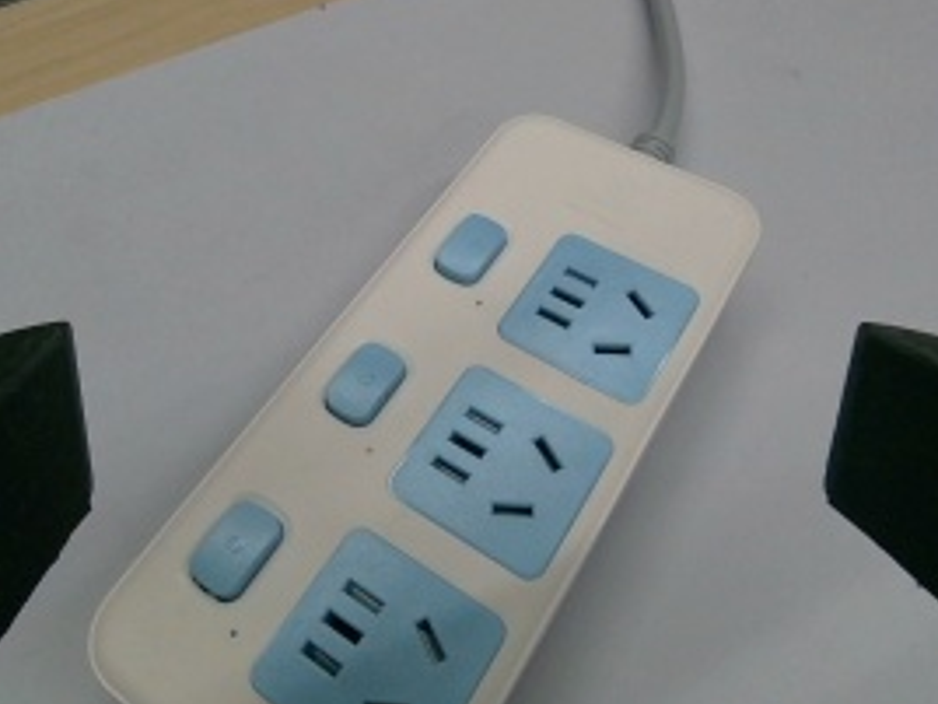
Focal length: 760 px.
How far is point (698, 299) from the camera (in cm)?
16.5
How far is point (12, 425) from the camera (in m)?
0.075
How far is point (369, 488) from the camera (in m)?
0.147
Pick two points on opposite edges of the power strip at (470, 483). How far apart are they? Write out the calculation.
True size ≈ 6.9 cm
Edges: (312, 352), (577, 571)
Size in pixels = √((577 − 312)² + (571 − 352)²) = 344 px
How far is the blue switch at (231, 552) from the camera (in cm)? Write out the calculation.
True size ≈ 1.8 cm
Edges: (203, 589), (266, 510)
Size in pixels = √((266 − 203)² + (589 − 510)²) = 101 px
Depth = focal length × true size / size in pixels = 760 × 1.8 / 101 = 13.5 cm
